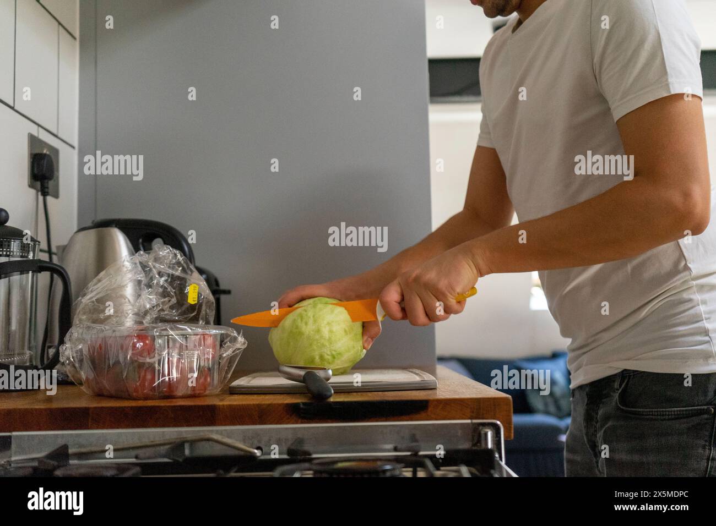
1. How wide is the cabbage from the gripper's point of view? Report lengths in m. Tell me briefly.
Approximately 0.13 m.
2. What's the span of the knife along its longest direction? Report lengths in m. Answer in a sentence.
I'd guess 0.34 m.
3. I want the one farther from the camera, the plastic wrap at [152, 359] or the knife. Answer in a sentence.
The knife is the farther one.
